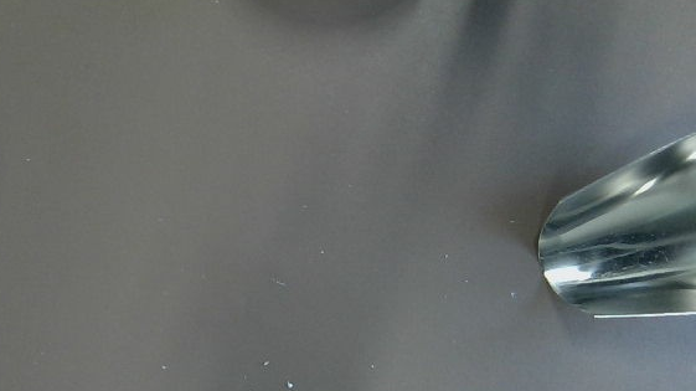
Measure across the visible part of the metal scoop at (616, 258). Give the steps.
Real span ≈ 8.4 cm
Endpoints: (616, 169), (616, 317)
Span in the image = 317 − 169 = 148 px
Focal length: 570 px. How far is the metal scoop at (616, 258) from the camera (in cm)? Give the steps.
Depth = focal length × real span / span in the image = 570 × 8.4 / 148 = 32.4 cm
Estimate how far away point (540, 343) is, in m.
0.34
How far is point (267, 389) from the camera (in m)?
0.35
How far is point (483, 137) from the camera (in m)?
0.35
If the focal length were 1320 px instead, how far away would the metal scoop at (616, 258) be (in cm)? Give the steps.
Depth = focal length × real span / span in the image = 1320 × 8.4 / 148 = 74.9 cm
